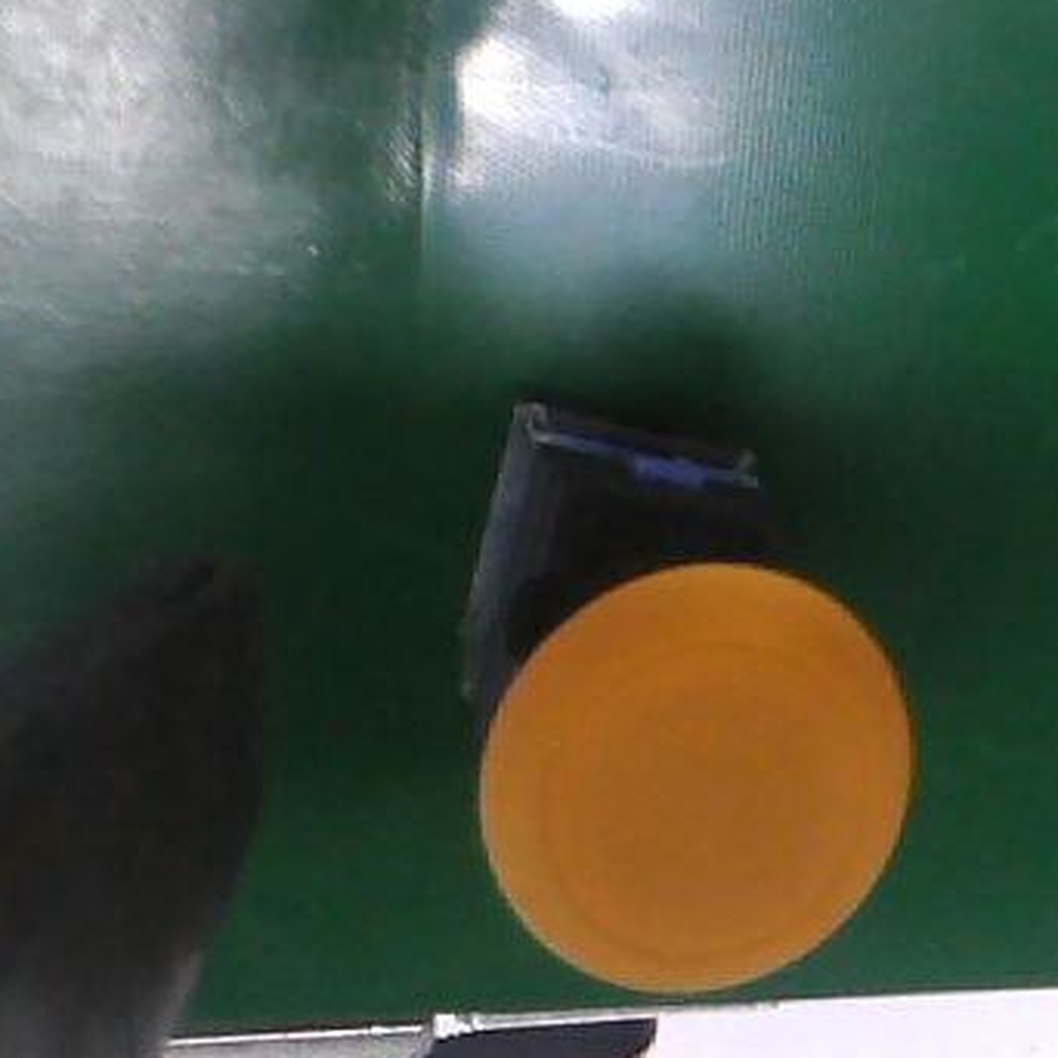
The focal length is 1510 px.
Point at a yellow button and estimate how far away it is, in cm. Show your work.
Position in the image: (697, 759)
Edges: (538, 937), (855, 620)
Span in the image = sqrt((855 - 538)**2 + (937 - 620)**2) = 448 px
Real span ~ 3.8 cm
Depth = focal length * real span / span in the image = 1510 * 3.8 / 448 = 12.8 cm
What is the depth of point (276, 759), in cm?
20.1
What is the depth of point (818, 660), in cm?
13.1
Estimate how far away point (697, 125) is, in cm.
20.0
